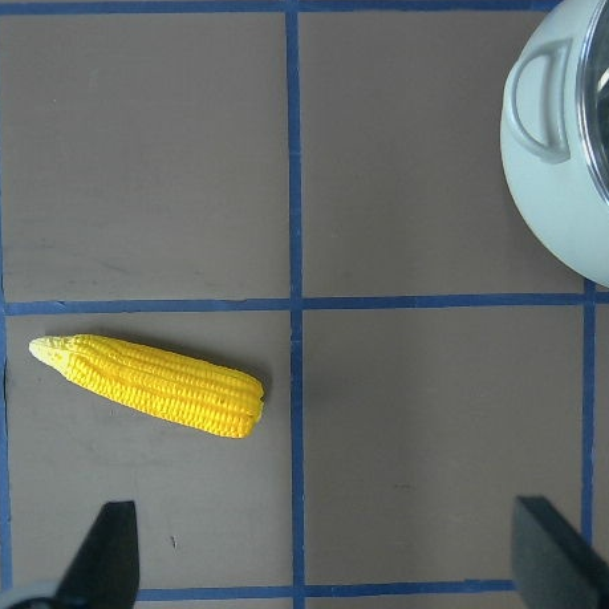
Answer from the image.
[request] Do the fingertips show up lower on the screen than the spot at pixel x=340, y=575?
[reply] no
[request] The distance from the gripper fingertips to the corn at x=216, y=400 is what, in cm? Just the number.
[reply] 29.7
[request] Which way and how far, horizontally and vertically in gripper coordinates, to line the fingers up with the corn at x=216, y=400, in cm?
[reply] 5.3 left, 5.2 down
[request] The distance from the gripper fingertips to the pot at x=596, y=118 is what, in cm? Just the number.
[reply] 31.2
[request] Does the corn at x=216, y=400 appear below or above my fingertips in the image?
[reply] above
